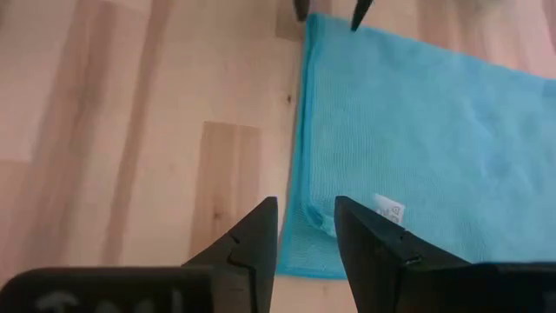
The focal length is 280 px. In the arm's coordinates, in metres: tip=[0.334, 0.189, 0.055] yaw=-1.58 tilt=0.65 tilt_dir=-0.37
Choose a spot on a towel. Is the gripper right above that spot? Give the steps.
Towel: at (426, 131)
Going straight down, the gripper lands at: (267, 214)
Error right in the image ≈ 0.130 m
Error up in the image ≈ 0.067 m
Image right, in the arm's axes = (cos(yaw), sin(yaw)) = (cos(-1.58), sin(-1.58)) = (-0.009, -1.000)
Image up, in the arm's axes = (-sin(yaw), cos(yaw)) = (1.000, -0.009)
Move = error right · image right + error up · image up = 0.130 · (-0.009, -1.000) + 0.067 · (1.000, -0.009) = (0.066, -0.131) m
Goal = tip + move = (0.334, 0.189) + (0.066, -0.131) = (0.400, 0.058) m
Distance to move = √(0.066² + (-0.131)²) = 0.147 m
Lined up (within 0.02 m)? 0.147 ≥ 0.02, so no
